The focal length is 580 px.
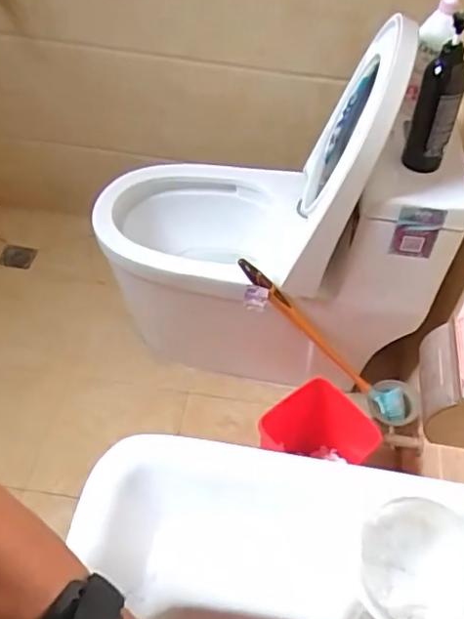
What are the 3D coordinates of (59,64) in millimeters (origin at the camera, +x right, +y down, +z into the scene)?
(-360, -511, 1202)

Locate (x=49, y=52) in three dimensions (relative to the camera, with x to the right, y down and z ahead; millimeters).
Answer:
(-370, -522, 1168)

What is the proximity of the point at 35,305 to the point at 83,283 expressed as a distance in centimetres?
14.2

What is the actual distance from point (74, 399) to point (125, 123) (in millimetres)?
665

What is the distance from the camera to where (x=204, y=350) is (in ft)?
4.56

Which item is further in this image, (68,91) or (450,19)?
(68,91)

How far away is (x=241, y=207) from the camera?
127.9 centimetres

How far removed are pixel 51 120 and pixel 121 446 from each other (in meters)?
1.07

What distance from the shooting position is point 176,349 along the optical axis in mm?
1414

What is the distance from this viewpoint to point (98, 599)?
1.082ft

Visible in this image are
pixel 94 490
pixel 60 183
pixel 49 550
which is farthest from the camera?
pixel 60 183

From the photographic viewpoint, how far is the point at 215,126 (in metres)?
1.29

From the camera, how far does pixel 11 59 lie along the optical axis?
1208mm

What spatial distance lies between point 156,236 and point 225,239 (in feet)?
0.52

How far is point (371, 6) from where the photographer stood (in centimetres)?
103.2

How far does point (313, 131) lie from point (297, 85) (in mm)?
122

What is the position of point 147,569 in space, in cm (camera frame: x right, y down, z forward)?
(-6.3, 19.4, 44.0)

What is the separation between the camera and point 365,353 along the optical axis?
1.22 meters

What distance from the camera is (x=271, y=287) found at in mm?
1064

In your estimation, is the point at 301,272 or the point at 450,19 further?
the point at 301,272

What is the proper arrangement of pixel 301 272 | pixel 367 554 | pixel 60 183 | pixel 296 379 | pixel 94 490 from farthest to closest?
1. pixel 60 183
2. pixel 296 379
3. pixel 301 272
4. pixel 94 490
5. pixel 367 554

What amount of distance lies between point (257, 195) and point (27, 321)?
2.286 ft

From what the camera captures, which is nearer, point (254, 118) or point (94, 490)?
point (94, 490)
